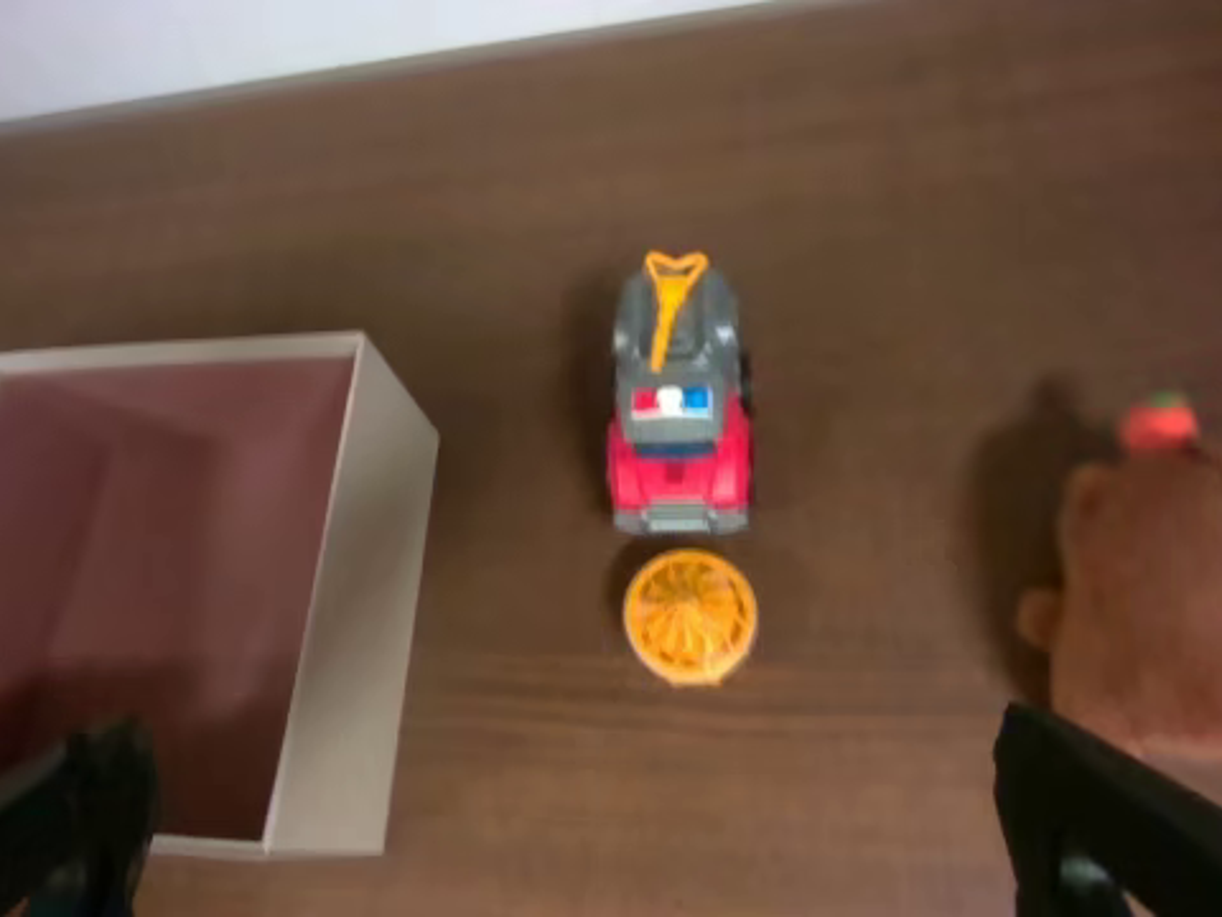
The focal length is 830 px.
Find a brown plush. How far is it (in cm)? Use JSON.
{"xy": [1202, 632], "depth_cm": 24.2}
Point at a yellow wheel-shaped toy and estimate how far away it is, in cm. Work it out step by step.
Location: (688, 607)
Opposite edges: (689, 551), (689, 683)
Span in the image = 683 − 551 = 132 px
True span ≈ 5.2 cm
Distance from the camera = focal length × true span ÷ span in the image = 830 × 5.2 ÷ 132 = 32.7 cm
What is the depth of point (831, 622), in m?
0.34
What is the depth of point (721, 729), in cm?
33.0
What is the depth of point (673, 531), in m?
0.35
